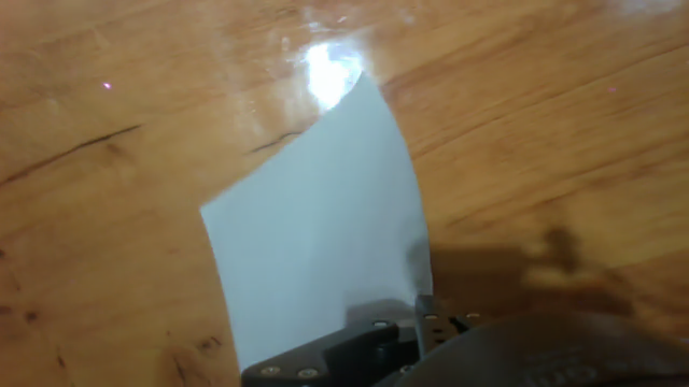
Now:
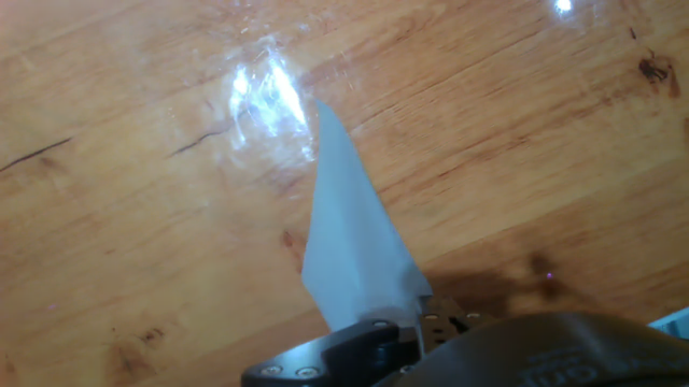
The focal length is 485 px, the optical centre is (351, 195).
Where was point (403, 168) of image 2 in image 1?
[504, 190]
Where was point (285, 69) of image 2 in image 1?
[383, 67]
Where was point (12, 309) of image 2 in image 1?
[66, 302]
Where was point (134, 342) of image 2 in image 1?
[189, 349]
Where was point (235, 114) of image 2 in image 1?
[320, 114]
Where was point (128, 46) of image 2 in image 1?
[211, 28]
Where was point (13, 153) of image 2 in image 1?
[79, 135]
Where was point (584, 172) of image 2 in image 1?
out of view
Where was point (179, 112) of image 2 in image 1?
[260, 105]
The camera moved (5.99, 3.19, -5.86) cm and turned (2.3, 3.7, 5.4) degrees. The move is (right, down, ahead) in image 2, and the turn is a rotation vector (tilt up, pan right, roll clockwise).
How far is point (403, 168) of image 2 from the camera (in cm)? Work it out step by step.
In image 1: (504, 190)
Lens distortion: small
With the camera's turn undone = (504, 190) rotated by (-2.3, -3.7, -5.4) degrees = (470, 197)
Shift in x = 470 - 403 = 67 px
Pixels from centre = 470 - 351 = 119 px
Depth = (focal length × move right - pixels from centre × move ahead) / shift = (485 × 5.99 - 119 × (-5.86)) / 67 = (2905.15 - (-697.34)) / 67 = 3602.49 / 67 = 53.8 cm
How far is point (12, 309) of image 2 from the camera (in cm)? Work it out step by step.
In image 1: (66, 302)
Lens distortion: small
With the camera's turn undone = (66, 302) rotated by (-2.3, -3.7, -5.4) degrees = (32, 357)
Shift in y = 357 - 309 = 48 px
Pixels from centre = 357 - 195 = 162 px
Depth = (focal length × move down - pixels from centre × move ahead) / shift = (485 × 3.19 - 162 × (-5.86)) / 48 = (1547.15 - (-949.32)) / 48 = 2496.47 / 48 = 52.0 cm
